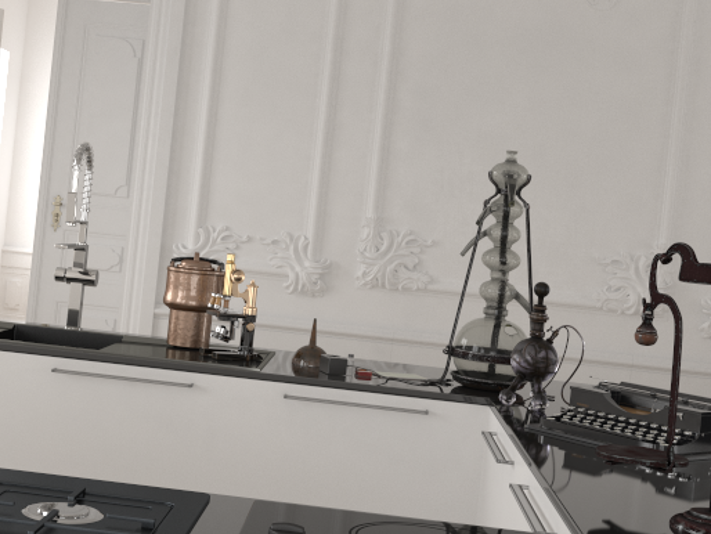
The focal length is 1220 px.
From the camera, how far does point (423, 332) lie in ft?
20.0

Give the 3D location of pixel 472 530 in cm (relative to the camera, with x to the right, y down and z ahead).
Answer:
(15, 35, 166)

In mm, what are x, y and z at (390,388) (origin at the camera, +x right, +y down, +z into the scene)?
(89, 311, 3177)

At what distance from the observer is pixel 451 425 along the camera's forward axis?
3.18 metres

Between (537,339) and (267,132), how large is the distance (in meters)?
3.24

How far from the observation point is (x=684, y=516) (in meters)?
1.87

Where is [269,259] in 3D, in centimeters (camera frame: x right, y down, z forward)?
(-43, -4, 610)

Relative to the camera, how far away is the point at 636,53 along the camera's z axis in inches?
238

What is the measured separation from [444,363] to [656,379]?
1.02 meters

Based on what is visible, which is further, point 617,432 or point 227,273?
point 227,273

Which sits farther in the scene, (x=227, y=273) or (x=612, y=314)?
(x=612, y=314)

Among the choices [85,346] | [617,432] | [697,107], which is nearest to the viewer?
[617,432]

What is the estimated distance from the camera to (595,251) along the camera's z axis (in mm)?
6079

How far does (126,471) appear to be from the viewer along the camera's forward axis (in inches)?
126

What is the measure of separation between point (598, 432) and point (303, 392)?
0.87m

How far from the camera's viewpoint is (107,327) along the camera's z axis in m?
6.69

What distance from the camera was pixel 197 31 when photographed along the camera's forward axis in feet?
20.0

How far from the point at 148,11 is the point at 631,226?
282 cm

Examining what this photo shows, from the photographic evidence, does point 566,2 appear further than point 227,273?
Yes

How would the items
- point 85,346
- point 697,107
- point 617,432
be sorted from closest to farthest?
point 617,432 → point 85,346 → point 697,107

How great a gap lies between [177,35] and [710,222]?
9.10 feet

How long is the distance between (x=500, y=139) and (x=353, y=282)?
3.33ft

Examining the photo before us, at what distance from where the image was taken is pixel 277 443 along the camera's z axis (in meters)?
3.19
